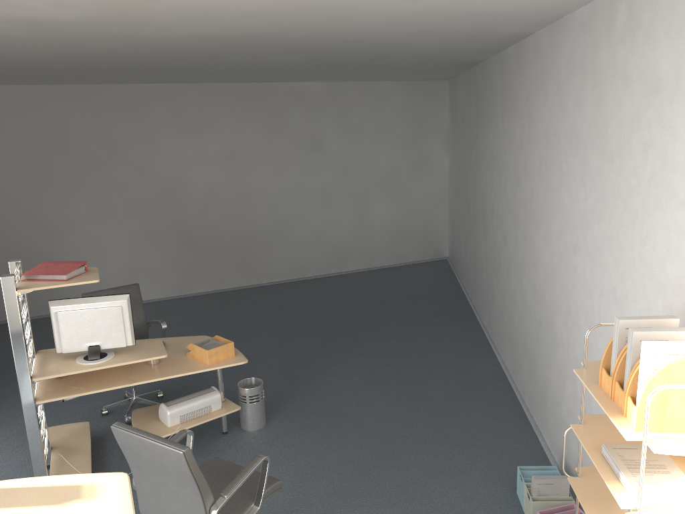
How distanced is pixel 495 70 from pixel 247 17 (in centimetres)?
337

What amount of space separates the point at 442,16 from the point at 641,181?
5.18ft

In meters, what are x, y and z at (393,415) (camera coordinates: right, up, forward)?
(0.42, -1.32, 4.93)

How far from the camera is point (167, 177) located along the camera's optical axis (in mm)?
8242

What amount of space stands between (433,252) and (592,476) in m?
7.79

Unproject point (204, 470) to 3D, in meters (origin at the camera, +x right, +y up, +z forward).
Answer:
(-0.77, -1.18, 3.29)

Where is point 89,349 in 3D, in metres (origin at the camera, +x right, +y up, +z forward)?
(-1.71, -0.62, 4.02)

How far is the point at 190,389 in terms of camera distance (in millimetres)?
5586

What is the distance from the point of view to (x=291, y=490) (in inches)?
157

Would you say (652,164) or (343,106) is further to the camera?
(343,106)

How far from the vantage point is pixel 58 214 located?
25.5 feet

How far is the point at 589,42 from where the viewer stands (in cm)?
332

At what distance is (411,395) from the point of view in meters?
5.29

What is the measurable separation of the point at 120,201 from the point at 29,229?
1.17 meters

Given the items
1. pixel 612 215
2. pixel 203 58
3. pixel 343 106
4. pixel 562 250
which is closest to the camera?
pixel 612 215

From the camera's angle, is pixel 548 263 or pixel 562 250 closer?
pixel 562 250

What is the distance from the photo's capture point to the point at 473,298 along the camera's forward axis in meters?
7.71

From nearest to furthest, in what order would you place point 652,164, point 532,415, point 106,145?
point 652,164
point 532,415
point 106,145

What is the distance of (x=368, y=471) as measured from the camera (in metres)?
4.17

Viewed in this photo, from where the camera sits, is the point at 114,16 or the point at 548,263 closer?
the point at 114,16

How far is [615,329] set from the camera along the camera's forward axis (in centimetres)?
215

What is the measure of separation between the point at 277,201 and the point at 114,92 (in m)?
2.67

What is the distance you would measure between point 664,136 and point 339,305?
18.9 feet
